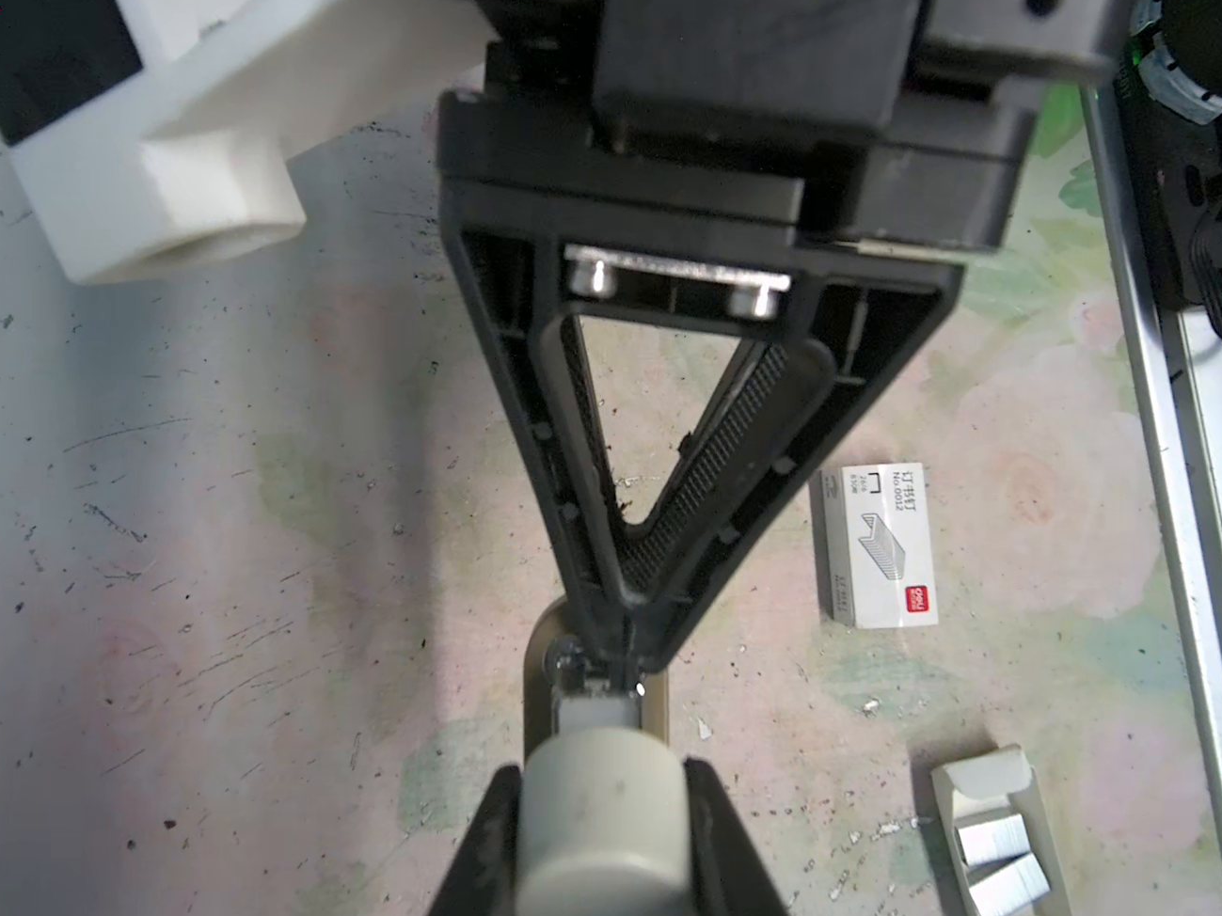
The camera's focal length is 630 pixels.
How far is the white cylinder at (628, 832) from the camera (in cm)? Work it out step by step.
True size ≈ 2.1 cm
Opposite edges: (518, 832), (690, 832)
Size in the image = 690 - 518 = 172 px
Distance from the camera = focal length * true size / size in the image = 630 * 2.1 / 172 = 7.7 cm
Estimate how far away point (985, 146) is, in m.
0.064
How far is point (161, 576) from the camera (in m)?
0.246
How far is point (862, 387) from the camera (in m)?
0.083
